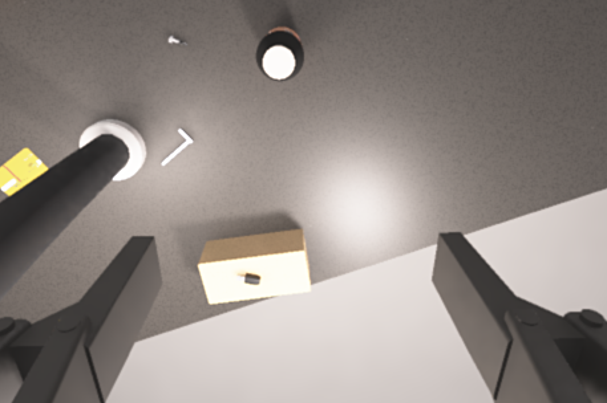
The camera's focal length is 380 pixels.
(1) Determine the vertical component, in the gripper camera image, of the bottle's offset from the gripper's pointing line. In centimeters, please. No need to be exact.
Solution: up 4
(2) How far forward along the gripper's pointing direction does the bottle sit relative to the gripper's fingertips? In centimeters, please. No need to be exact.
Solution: 28
